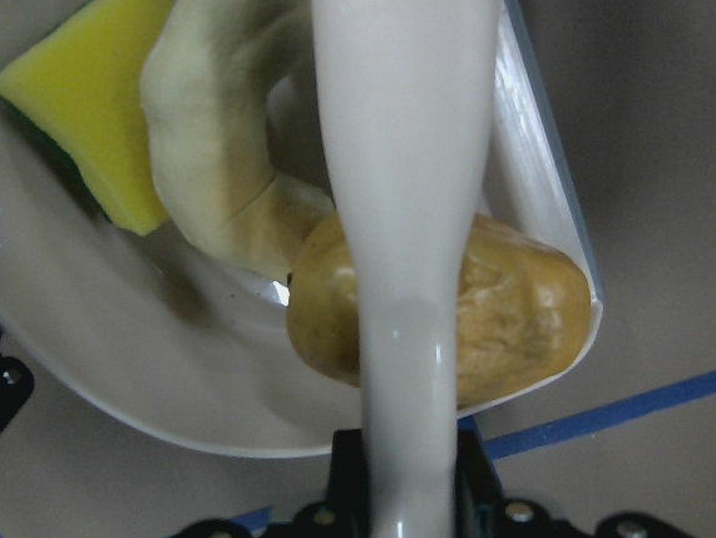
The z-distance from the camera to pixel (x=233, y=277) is 22.4 centimeters.
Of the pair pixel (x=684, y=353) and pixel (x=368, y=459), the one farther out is pixel (x=684, y=353).
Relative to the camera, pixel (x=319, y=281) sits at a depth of 14.4 centimeters.
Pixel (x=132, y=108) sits 18.6 centimeters from the camera.
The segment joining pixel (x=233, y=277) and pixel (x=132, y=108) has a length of 7.1 centimeters.
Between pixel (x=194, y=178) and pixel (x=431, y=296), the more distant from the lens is pixel (x=194, y=178).
